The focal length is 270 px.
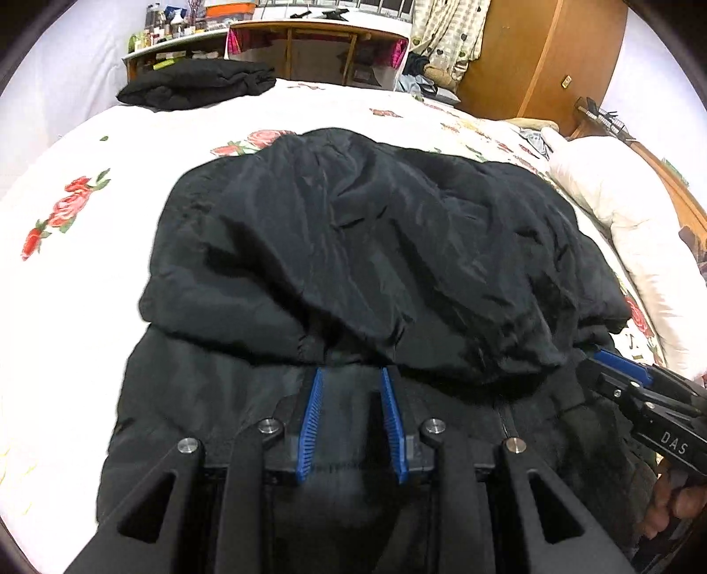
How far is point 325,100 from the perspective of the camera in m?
0.592

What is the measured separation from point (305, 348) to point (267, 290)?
36 millimetres

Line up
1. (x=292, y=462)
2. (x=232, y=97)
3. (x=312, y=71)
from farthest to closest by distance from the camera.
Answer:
(x=312, y=71) → (x=232, y=97) → (x=292, y=462)

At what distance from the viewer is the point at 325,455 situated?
0.369ft

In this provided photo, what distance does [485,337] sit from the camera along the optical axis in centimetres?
11.9

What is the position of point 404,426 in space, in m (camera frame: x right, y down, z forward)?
(0.017, 0.038, 0.077)

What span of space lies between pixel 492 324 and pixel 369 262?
2.72 inches

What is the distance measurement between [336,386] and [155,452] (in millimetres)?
101

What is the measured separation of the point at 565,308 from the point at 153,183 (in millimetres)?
432

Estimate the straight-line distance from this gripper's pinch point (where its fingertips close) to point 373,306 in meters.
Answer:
0.036

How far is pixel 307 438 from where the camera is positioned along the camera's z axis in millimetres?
77

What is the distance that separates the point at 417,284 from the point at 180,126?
552mm

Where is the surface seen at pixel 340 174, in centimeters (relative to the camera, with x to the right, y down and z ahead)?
(-0.5, -8.0, 15.4)

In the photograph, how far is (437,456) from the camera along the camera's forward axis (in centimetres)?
6.4

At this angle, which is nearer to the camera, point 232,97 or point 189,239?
point 189,239

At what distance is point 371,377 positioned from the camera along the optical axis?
139 millimetres

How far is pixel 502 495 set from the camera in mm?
50

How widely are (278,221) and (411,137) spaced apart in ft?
1.688

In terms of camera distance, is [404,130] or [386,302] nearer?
[386,302]

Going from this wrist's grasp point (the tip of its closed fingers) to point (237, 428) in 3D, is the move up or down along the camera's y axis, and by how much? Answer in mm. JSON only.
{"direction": "down", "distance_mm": 25}

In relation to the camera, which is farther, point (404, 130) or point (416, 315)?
point (404, 130)

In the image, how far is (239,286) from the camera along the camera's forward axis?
0.441 ft

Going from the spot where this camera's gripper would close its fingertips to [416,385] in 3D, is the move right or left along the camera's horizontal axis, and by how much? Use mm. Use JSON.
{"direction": "right", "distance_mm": 37}

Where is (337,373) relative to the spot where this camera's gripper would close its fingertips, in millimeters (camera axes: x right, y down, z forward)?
(-6, 2, 7)

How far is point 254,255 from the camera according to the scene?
12.9 centimetres

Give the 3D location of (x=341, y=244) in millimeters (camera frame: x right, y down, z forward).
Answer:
(-4, -31, 139)

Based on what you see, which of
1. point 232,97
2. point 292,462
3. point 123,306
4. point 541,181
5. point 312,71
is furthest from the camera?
point 312,71
